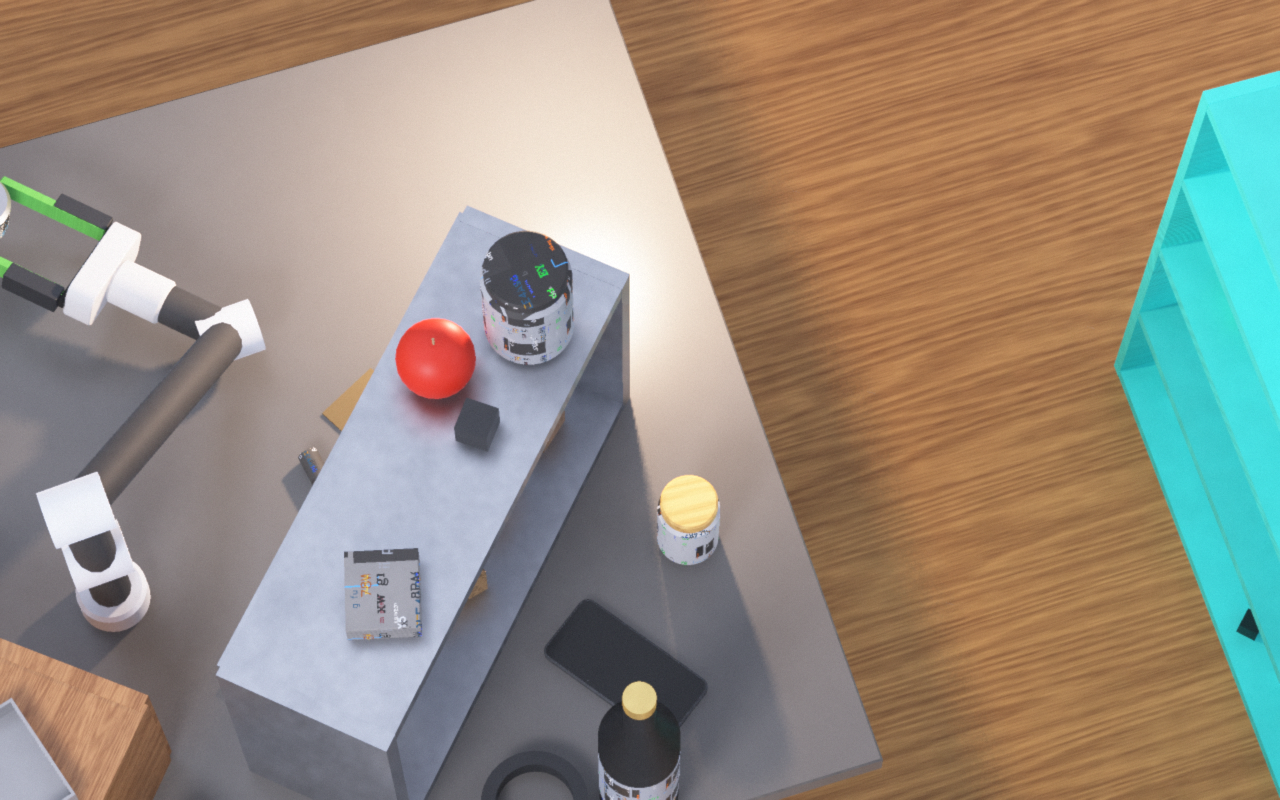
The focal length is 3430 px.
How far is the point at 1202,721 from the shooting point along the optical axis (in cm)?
419.4

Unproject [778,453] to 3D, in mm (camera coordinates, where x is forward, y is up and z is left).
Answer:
(4330, -68, -175)

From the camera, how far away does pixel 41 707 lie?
3.156 metres

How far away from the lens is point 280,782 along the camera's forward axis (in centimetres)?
329.9

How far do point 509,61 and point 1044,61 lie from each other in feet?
3.789

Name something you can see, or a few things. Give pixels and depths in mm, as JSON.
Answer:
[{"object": "bottle", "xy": [639, 748], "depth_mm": 3091}, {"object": "phone", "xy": [621, 660], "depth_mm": 3349}]

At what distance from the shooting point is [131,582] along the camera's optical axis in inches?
131.91

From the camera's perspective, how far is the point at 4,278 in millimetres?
3394

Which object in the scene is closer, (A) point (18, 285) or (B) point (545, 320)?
(B) point (545, 320)

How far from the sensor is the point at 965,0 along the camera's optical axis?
4584 mm

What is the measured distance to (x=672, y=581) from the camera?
3389 millimetres

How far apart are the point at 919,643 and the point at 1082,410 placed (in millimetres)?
380

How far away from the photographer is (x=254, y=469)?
3435mm

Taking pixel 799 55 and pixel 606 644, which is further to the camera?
pixel 799 55

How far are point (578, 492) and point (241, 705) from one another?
469mm

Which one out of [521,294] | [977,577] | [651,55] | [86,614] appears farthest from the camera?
[651,55]

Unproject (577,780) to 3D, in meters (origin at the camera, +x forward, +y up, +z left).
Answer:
(3.285, -0.364, 0.060)

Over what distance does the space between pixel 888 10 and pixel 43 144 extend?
4.614ft
